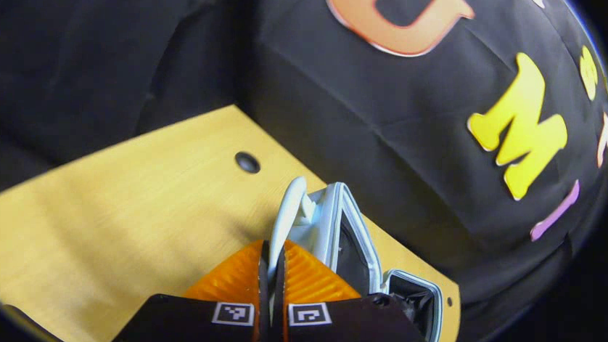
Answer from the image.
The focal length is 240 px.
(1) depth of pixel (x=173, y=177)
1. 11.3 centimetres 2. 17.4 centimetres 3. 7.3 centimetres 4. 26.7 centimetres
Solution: 4
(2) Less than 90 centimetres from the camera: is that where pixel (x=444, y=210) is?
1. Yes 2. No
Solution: 1
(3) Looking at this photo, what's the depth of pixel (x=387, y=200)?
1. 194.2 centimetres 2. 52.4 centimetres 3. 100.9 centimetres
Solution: 2
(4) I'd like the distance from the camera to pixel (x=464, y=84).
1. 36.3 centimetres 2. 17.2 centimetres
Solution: 1
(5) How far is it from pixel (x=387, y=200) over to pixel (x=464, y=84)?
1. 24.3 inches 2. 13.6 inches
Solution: 2
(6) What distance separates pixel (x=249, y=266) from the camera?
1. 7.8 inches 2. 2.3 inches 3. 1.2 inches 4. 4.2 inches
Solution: 4
